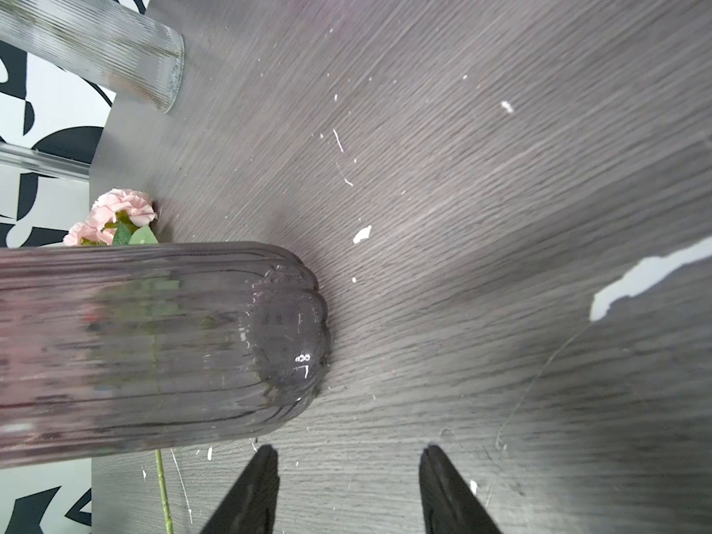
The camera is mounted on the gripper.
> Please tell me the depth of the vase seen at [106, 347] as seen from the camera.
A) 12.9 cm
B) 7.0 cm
A
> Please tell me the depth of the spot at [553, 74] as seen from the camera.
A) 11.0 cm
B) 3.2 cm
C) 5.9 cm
A
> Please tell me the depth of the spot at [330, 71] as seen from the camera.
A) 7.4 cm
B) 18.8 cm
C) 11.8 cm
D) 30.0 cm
B
